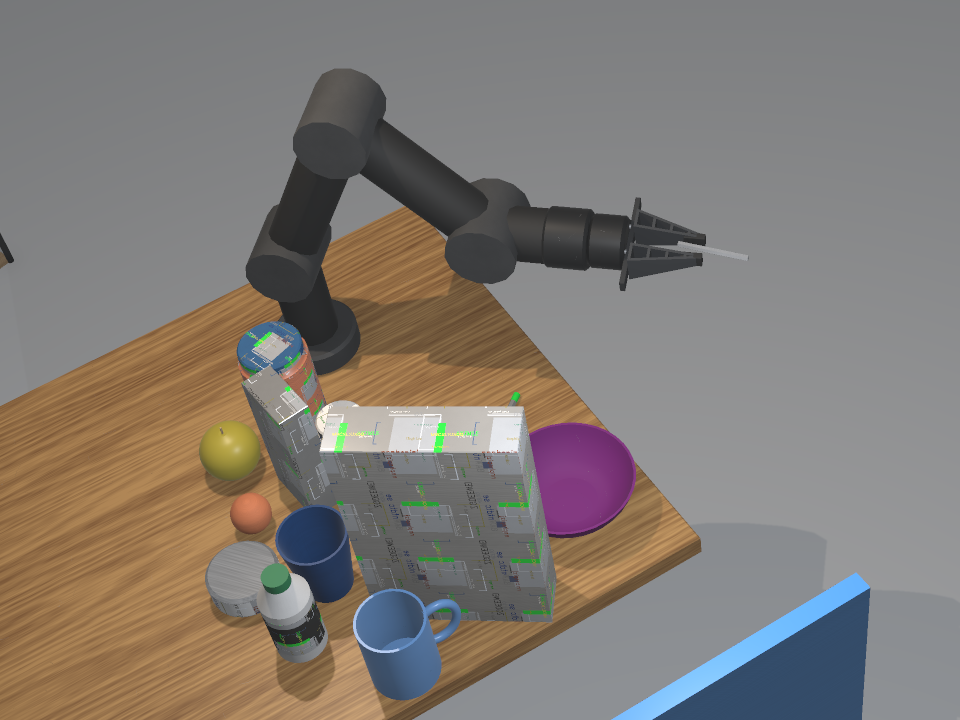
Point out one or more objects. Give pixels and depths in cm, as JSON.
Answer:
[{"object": "cup", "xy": [314, 544], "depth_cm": 182.4}, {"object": "box", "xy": [289, 437], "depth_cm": 178.4}]

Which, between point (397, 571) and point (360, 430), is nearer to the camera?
point (360, 430)

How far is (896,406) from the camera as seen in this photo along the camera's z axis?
2991mm

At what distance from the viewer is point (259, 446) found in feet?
6.343

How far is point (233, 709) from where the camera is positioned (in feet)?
5.706

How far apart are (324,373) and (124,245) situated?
168.6 centimetres

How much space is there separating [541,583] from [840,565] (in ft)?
4.023

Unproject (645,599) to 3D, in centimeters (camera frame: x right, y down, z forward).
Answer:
(28.6, 41.3, 279.5)

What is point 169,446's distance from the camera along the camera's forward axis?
199.9 centimetres

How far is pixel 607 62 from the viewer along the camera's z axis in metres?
3.770

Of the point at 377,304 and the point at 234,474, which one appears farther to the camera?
the point at 377,304

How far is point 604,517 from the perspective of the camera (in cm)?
182.1

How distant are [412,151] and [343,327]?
0.338 metres

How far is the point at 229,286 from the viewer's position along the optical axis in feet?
11.340

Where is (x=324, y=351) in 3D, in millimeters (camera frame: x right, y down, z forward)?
(-194, -11, 2019)

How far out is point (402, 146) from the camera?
1772 millimetres

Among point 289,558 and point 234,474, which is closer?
point 289,558

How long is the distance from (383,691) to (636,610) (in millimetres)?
1133
